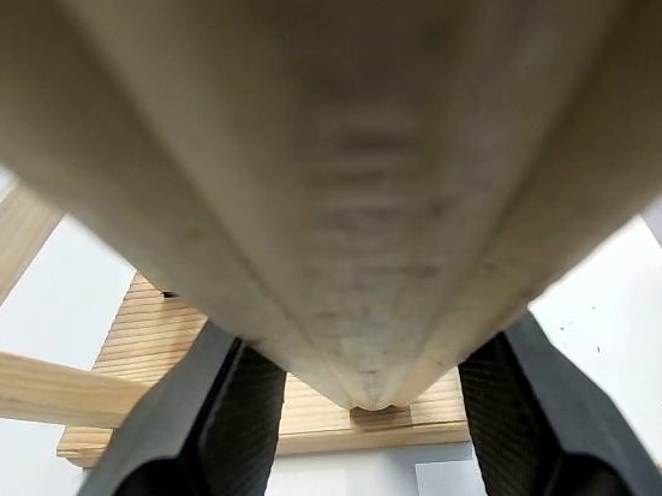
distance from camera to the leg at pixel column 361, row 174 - 0.039 m.
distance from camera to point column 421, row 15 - 0.030 m.
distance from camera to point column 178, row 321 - 0.222 m.
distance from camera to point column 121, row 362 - 0.213 m.
